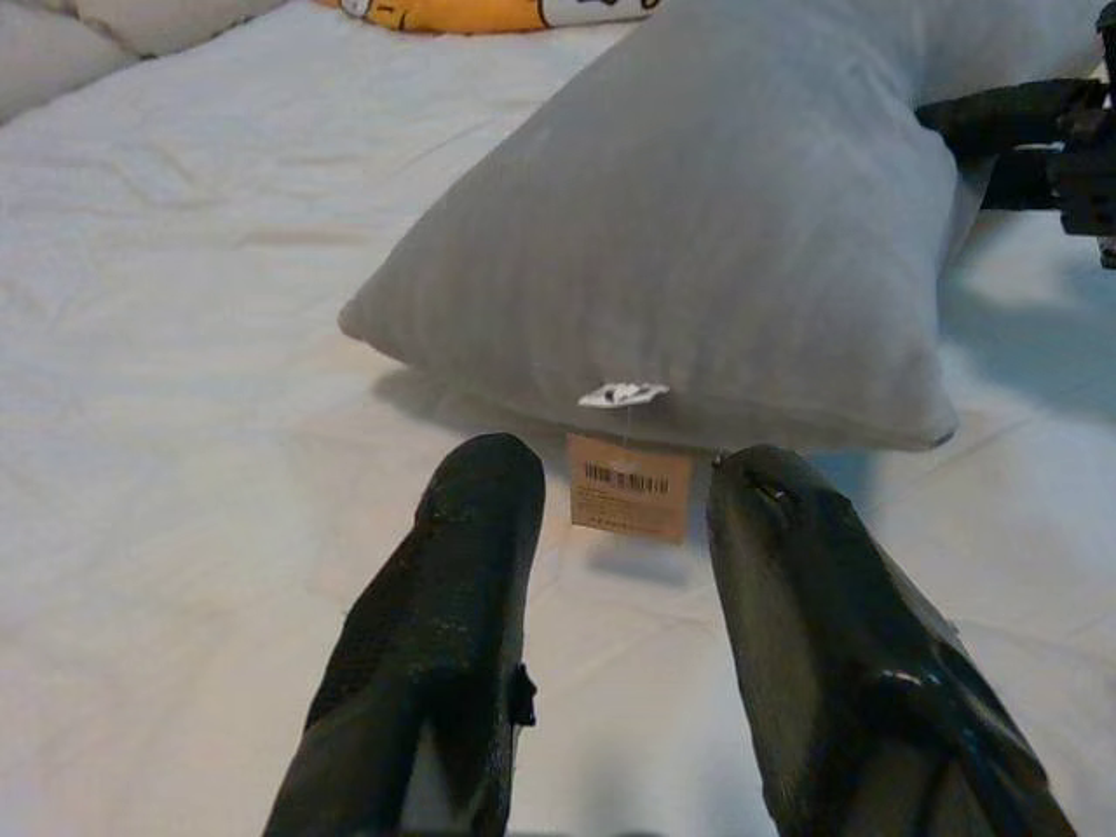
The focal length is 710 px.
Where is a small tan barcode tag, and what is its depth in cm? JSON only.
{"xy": [632, 487], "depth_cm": 25.6}
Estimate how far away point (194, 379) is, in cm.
42.7
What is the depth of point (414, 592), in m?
0.07
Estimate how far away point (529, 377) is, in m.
0.27
